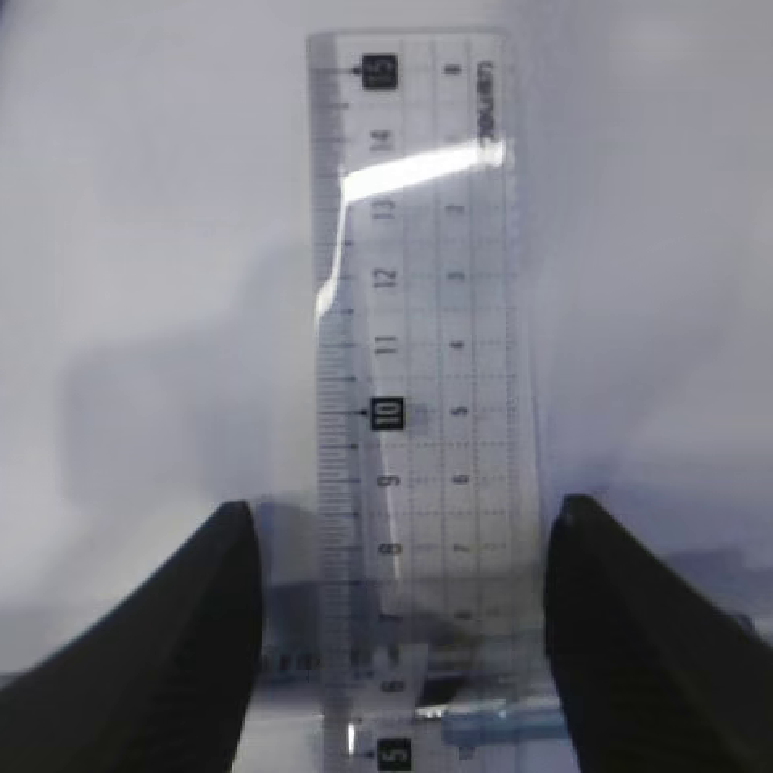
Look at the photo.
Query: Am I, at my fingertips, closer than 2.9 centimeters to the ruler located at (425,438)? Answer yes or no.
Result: Yes.
